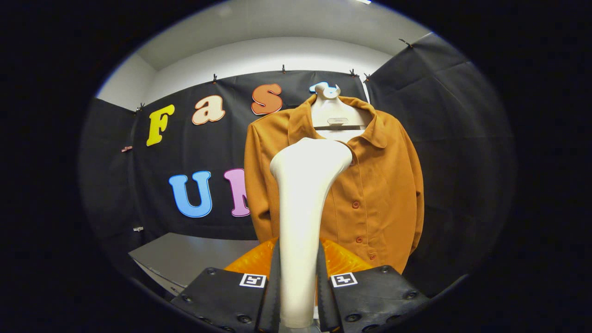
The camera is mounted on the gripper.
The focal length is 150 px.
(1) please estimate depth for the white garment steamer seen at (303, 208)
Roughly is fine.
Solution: 0.12 m.
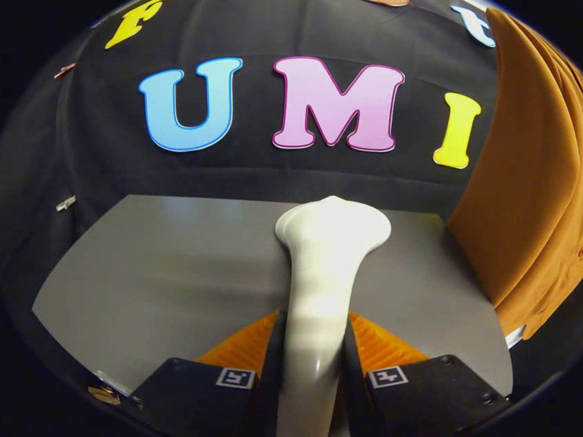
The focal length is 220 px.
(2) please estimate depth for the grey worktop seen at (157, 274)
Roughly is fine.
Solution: 0.20 m.
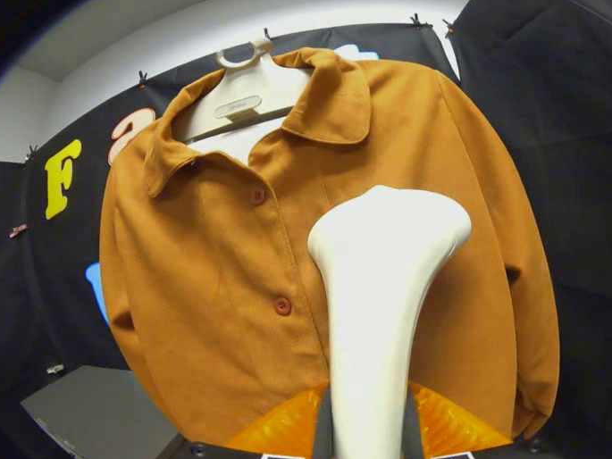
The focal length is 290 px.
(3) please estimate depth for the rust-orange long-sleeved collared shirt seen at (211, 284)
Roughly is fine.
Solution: 0.25 m.
